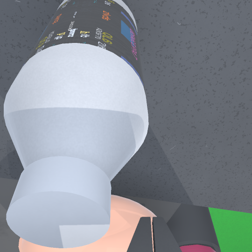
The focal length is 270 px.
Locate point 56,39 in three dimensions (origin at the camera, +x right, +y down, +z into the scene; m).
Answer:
(-0.029, -0.037, 0.119)

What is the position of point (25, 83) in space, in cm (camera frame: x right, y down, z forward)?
(-3.7, -1.5, 10.2)

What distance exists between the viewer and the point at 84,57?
10.3 centimetres

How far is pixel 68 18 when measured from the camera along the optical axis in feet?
0.454

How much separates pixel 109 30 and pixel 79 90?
1.93 inches

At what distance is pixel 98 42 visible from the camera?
0.117 metres

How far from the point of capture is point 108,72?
0.335 ft

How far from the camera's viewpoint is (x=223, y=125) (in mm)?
258

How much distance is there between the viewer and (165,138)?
0.878 feet

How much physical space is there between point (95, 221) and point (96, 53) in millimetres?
63

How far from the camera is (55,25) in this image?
0.138 m

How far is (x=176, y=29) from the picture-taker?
0.659 ft

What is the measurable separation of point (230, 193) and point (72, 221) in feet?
0.936

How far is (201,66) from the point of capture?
21.9 centimetres

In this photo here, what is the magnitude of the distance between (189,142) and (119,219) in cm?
14.4

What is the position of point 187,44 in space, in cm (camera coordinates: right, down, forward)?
(4.7, -6.3, 20.8)
